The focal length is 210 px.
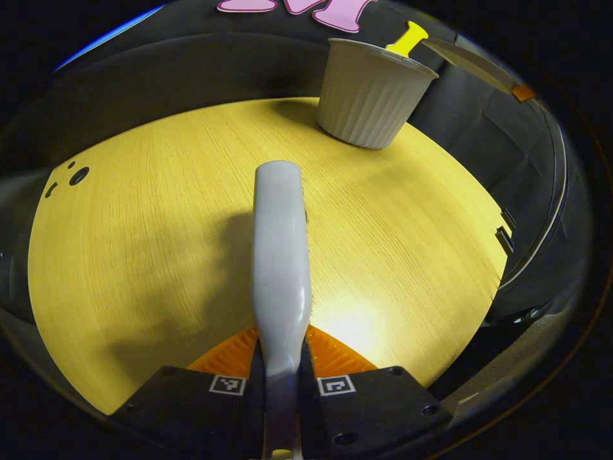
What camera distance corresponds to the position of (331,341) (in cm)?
9.9

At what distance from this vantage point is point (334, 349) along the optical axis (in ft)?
0.300

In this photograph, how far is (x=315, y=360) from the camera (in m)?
0.081

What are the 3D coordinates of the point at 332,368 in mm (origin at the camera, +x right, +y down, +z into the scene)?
(14, 72, 73)

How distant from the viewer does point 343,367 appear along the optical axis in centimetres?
7.4

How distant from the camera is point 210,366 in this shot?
66 mm

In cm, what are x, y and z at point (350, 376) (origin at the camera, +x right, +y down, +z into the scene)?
(2.0, 6.7, 6.1)

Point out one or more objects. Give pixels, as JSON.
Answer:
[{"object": "wooden desktop", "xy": [142, 243]}, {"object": "grey small broom", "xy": [280, 255]}, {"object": "white ribbed garbage bin", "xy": [369, 96]}]

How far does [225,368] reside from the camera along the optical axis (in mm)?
67

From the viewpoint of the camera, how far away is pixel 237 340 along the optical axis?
0.093 m

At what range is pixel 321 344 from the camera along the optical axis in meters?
0.097
